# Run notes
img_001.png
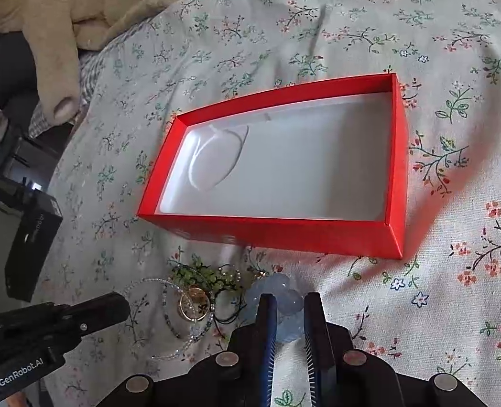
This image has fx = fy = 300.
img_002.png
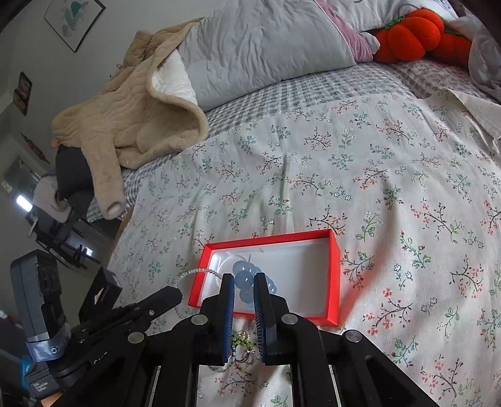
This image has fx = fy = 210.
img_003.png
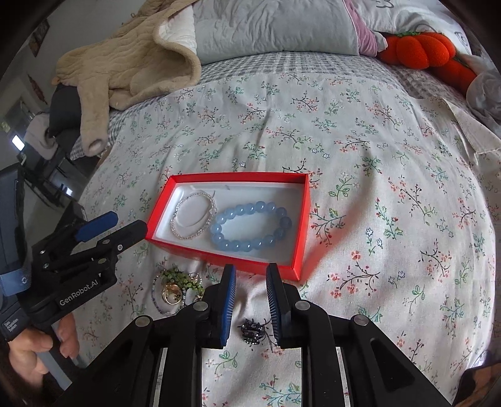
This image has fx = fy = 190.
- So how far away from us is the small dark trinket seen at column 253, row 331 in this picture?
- about 6.6 inches
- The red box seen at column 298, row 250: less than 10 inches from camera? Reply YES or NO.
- YES
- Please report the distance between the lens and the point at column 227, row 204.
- about 8.4 inches
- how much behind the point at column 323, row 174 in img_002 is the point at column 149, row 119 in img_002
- about 18.7 inches
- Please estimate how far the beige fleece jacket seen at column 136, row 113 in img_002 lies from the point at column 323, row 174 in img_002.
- about 35.8 inches
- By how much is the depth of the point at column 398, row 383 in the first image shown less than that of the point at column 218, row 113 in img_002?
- 24.8 inches
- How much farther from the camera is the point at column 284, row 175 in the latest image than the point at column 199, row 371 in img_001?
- 4.4 inches
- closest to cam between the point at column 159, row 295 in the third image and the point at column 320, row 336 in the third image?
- the point at column 320, row 336 in the third image
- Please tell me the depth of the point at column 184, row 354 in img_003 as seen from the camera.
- about 1.8 inches
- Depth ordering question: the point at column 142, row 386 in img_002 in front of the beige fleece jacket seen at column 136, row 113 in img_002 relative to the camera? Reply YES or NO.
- YES
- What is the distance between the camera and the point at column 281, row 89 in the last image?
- about 13.1 inches
